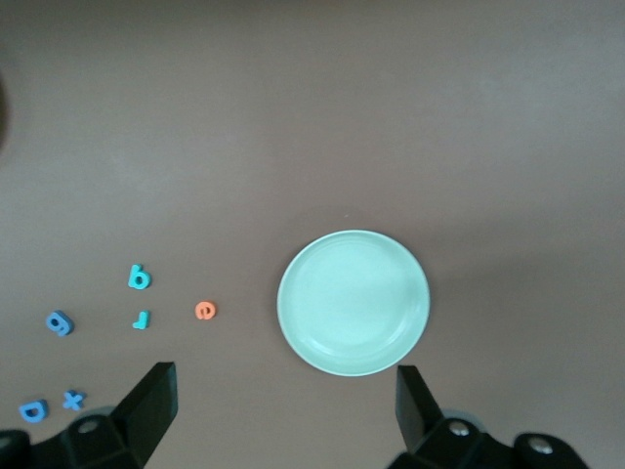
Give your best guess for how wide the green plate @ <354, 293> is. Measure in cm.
19.9 centimeters or so.
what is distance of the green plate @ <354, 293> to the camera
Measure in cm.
Maybe 51.4 centimeters.
